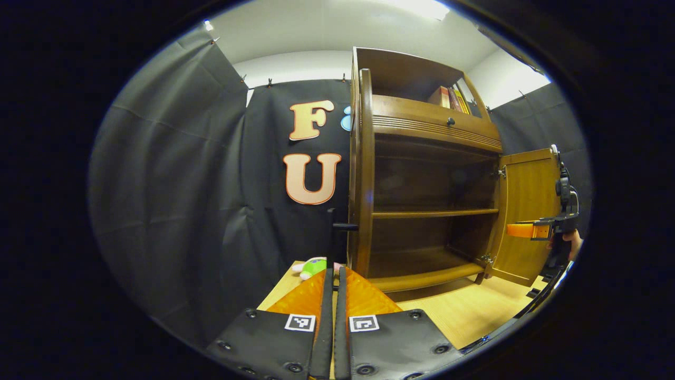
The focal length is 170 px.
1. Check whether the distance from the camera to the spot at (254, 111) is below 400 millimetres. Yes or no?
No.
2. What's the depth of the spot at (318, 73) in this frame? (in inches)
38.9 inches.
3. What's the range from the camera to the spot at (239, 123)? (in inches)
33.5 inches.
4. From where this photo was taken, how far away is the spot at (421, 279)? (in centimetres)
49.0 centimetres.
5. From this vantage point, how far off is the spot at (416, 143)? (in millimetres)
441 millimetres.
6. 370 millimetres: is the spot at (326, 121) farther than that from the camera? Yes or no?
Yes.
